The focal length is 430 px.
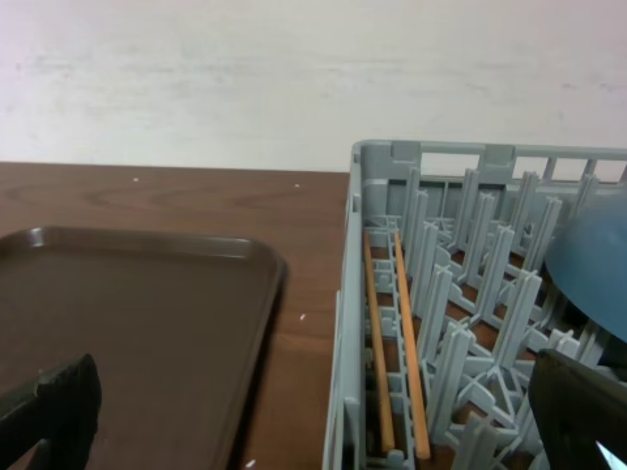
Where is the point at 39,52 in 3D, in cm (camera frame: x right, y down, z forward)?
(-36.0, -24.0, 55.2)

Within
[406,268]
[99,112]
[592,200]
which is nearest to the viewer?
[406,268]

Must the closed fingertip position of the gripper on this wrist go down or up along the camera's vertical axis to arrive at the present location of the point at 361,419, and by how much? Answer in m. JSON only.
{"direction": "down", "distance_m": 0.042}

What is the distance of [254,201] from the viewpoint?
537mm

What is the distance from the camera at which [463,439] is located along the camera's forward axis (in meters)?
0.17

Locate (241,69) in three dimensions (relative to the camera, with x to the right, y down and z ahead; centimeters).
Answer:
(-9.3, -21.2, 54.3)

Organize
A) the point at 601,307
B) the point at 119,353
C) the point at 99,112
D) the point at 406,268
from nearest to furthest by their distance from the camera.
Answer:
the point at 601,307
the point at 119,353
the point at 406,268
the point at 99,112

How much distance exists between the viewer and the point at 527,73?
515 millimetres

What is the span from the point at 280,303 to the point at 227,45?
34.5 centimetres

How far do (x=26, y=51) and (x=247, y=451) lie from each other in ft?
1.91

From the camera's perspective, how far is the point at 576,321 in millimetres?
318

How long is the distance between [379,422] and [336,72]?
1.392ft

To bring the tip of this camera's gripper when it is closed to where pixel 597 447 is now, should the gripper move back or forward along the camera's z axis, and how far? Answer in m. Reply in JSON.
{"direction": "back", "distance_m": 0.017}

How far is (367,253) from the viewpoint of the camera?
399 mm

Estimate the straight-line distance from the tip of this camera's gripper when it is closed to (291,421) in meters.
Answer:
0.20

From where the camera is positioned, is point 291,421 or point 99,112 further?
point 99,112

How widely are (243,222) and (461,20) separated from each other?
1.143 ft

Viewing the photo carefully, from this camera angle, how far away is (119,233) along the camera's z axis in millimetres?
445

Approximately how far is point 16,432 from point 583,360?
0.32 m

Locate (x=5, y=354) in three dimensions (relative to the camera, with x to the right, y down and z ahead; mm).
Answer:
(-231, 90, 317)

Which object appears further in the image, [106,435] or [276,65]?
[276,65]

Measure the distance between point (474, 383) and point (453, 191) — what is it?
0.24 m

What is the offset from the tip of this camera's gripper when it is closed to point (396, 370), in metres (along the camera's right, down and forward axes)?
(0.058, 0.060, 0.202)

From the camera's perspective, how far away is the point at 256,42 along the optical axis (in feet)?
1.72

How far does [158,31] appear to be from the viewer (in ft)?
1.73

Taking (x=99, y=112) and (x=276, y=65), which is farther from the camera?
(x=99, y=112)

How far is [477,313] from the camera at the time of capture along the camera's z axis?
1.095 feet
